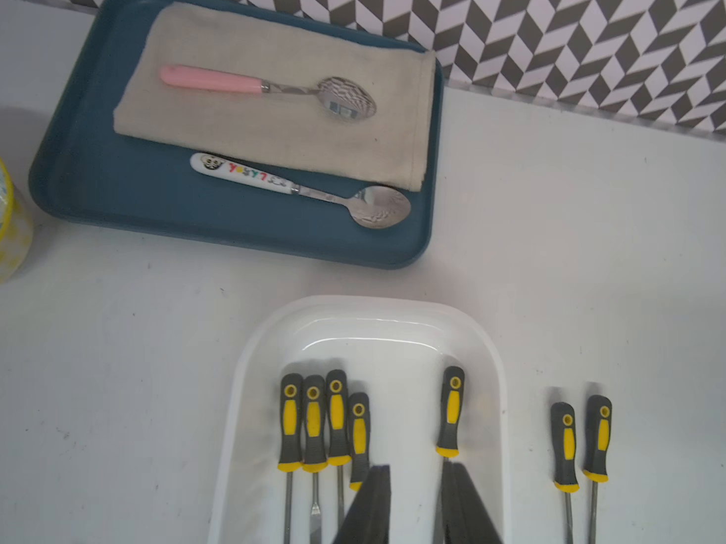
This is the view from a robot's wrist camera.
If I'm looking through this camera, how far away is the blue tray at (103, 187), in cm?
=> It's about 30.5 centimetres away.
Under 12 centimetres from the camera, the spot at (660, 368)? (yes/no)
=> No
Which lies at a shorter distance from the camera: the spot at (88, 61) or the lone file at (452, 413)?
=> The closer one is the lone file at (452, 413).
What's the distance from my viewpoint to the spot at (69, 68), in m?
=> About 0.345 metres from the camera.
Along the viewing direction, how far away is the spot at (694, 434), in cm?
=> The depth is 26.9 centimetres.
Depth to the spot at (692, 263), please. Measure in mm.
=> Close to 321 millimetres.
